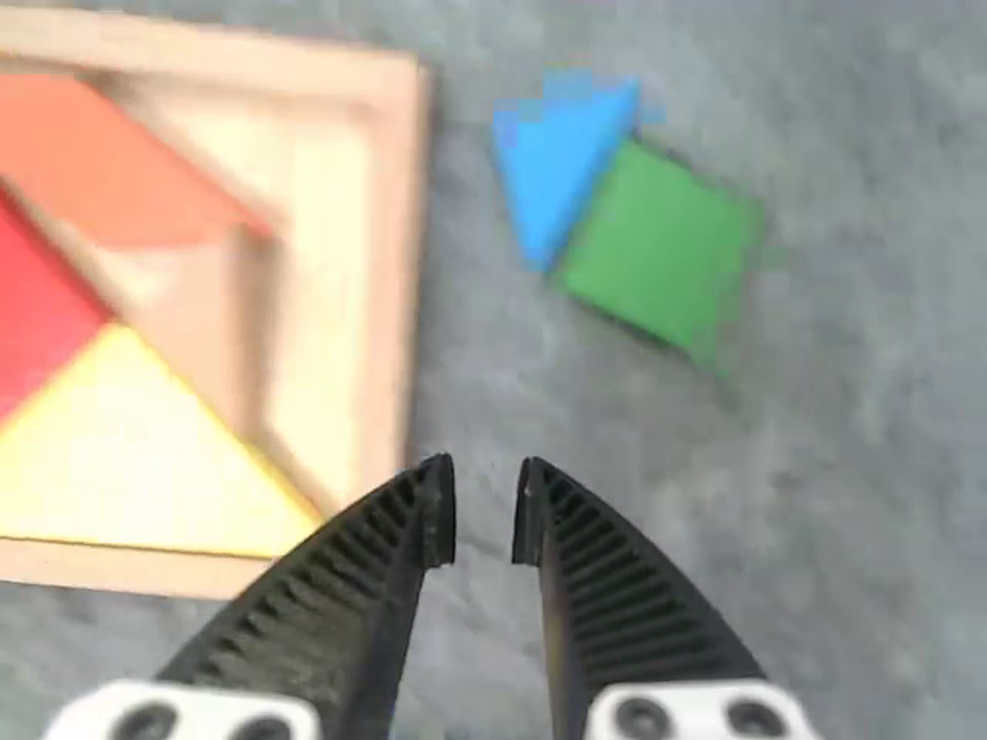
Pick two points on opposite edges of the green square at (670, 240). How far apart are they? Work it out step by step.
Real size ≈ 3.6 cm
Opposite edges: (630, 323), (700, 182)
Size in the image = sqrt((700 - 630)^2 + (323 - 182)^2) = 157 px
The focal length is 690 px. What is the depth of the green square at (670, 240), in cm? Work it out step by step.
Depth = focal length * real size / size in the image = 690 * 3.6 / 157 = 15.8 cm
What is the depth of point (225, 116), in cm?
15.5
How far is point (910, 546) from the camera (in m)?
0.18
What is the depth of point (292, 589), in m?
0.09
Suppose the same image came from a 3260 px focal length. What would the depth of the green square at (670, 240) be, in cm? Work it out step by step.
Depth = focal length * real size / size in the image = 3260 * 3.6 / 157 = 74.8 cm
